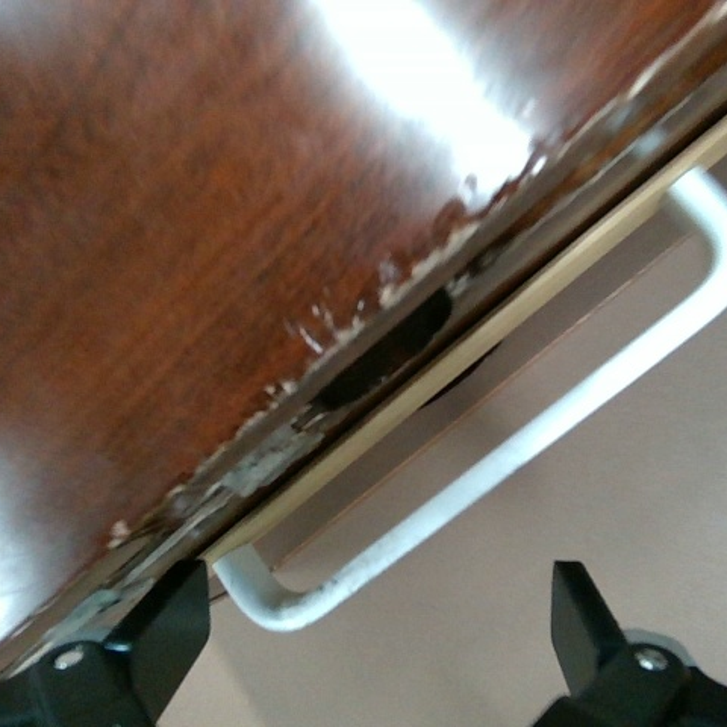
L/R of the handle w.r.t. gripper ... left
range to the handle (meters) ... 0.157
